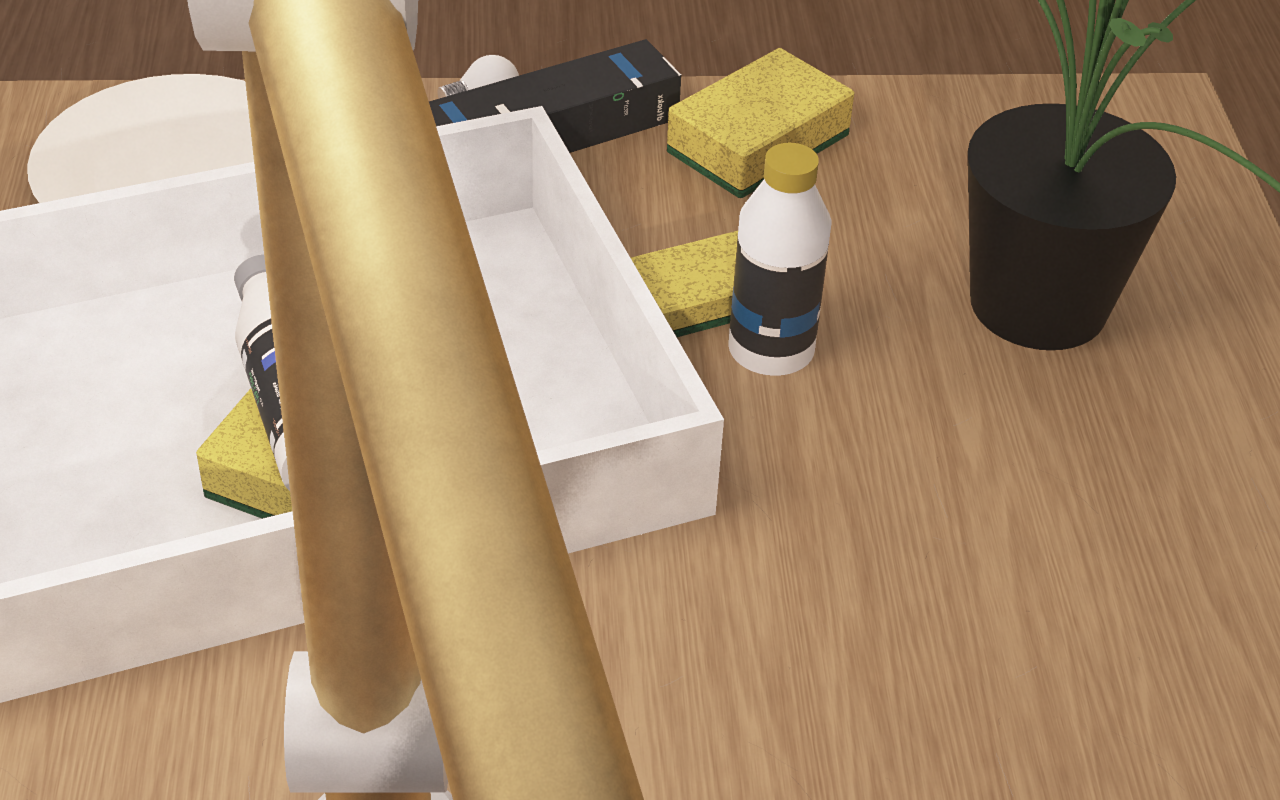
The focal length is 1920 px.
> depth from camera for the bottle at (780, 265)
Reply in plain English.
That's 43.3 inches.
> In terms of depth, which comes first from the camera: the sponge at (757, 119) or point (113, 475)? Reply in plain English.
Point (113, 475), I think.
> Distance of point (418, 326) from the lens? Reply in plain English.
It's about 20.2 inches away.
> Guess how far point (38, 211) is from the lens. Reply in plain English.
It's roughly 44.5 inches from the lens.
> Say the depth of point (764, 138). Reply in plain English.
It's roughly 49.9 inches from the lens.
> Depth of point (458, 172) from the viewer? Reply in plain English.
Roughly 48.1 inches.
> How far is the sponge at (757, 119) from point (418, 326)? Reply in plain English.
31.5 inches
